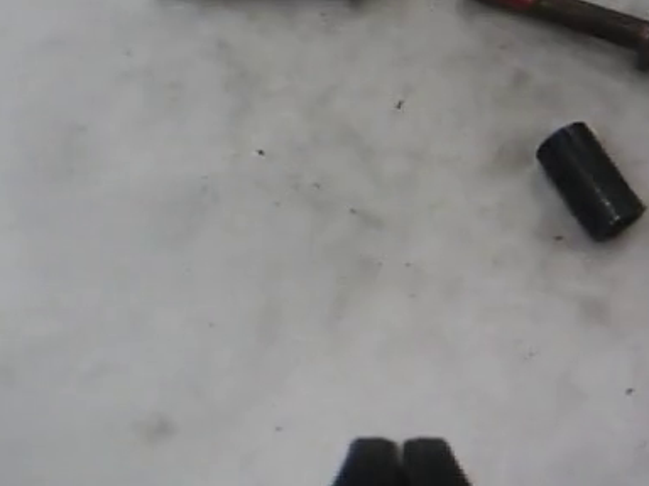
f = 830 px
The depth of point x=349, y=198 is 26.2 centimeters.
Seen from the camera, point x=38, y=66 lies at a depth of 29.1 centimeters.
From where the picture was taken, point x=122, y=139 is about 27.8 centimeters away.
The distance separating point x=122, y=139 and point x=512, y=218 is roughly 12.9 centimeters.
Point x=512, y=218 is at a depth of 25.3 centimeters.
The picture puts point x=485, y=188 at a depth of 25.7 centimeters.
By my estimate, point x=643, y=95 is 26.2 centimeters from the camera.
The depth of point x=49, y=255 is 26.7 centimeters.
